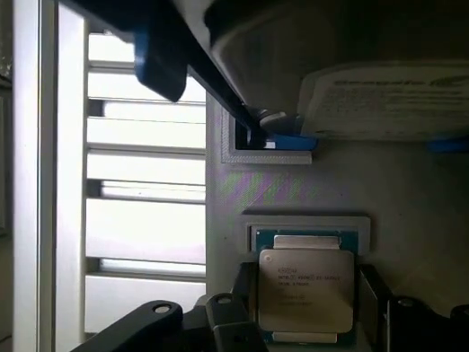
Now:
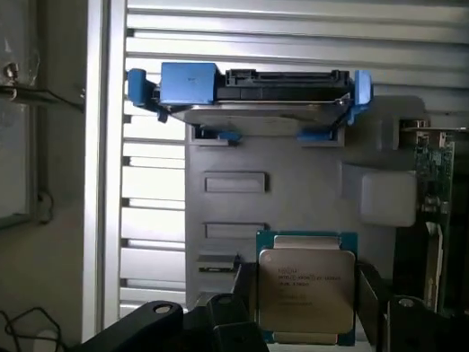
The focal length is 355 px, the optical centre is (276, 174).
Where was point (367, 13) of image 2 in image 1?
out of view
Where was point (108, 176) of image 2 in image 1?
[59, 217]
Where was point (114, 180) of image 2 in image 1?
[71, 224]
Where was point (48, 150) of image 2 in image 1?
hidden
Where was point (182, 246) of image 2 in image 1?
hidden
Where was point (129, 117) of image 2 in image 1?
[99, 104]
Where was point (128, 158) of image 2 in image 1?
[98, 183]
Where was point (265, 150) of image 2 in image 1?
[366, 169]
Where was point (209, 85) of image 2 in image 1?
out of view
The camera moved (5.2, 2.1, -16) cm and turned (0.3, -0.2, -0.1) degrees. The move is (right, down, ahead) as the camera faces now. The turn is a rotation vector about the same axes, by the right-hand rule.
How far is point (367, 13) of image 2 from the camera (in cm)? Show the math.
Match in image 1: out of view, so can't triangulate
Depth ≈ 31.9 cm
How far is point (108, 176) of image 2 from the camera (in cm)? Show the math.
Match in image 1: (59, 217)
Lens distortion: small
Without the rotation = (59, 217) rotated by (-0.3, 0.2, 0.1) degrees = (60, 218)
Disparity in x = 60 - 108 = -48 px
Pixels from centre = 60 - 276 = -216 px
Depth = (focal length × move right - pixels from centre × move ahead) / disparity = (355 × 5.2 - (-216) × (-16)) / (-48) = (1846 - 3456) / (-48) = -1610 / (-48) = 33.5 cm
